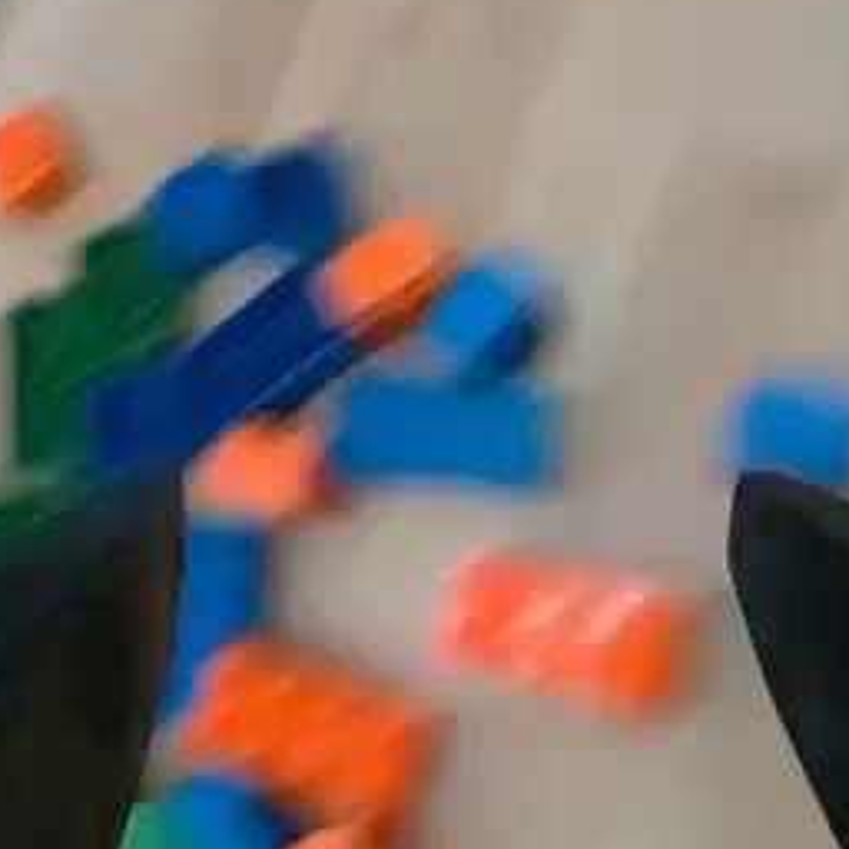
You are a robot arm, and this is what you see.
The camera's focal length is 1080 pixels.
**Going to the orange brick near (24, 154) after the orange block near (296, 724), would the gripper head left or right?
[A] right
[B] left**
[B]

**To approach the blue block near (436, 432) from the side facing the orange brick near (24, 154), do I come in from the right or left, in the camera view?
[A] right
[B] left**
[B]

**To keep a tool well away from the orange block near (296, 724), on which side of the blue block near (436, 432) should it wait, right or left in the image?
[A] left
[B] right**
[B]

